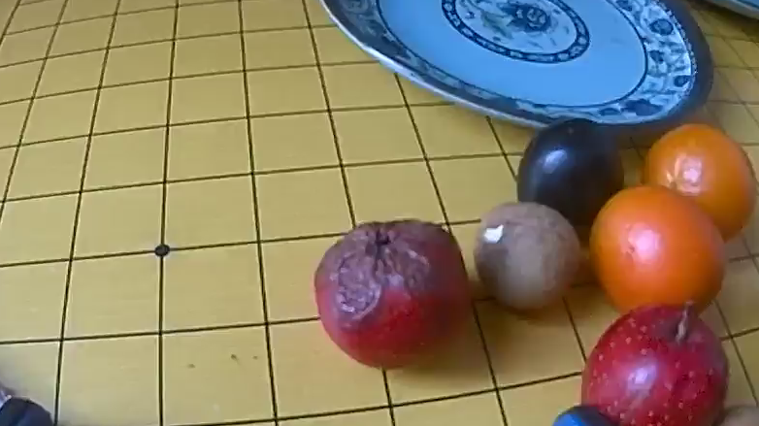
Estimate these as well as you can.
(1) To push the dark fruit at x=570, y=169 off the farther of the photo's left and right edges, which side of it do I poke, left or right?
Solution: Right
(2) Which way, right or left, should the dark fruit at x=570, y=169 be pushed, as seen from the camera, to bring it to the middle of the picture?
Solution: Left
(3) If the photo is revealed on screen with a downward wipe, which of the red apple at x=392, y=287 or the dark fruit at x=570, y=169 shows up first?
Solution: The dark fruit
